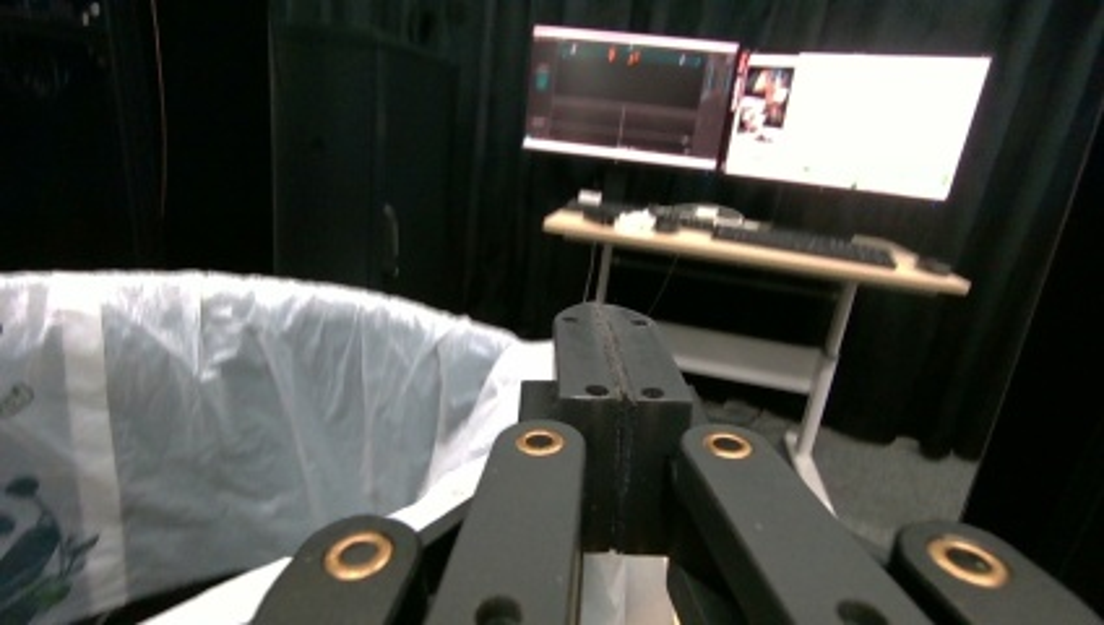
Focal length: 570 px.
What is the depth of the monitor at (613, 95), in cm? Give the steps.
True span: about 58.7 cm
Endpoints: (529, 87), (726, 107)
Span in the image = sqrt((726 - 529)^2 + (107 - 87)^2) = 198 px
Depth = focal length * true span / span in the image = 570 * 58.7 / 198 = 169.0 cm
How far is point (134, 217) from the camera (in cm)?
127.0
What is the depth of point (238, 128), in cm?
135.7
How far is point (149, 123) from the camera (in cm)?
123.9
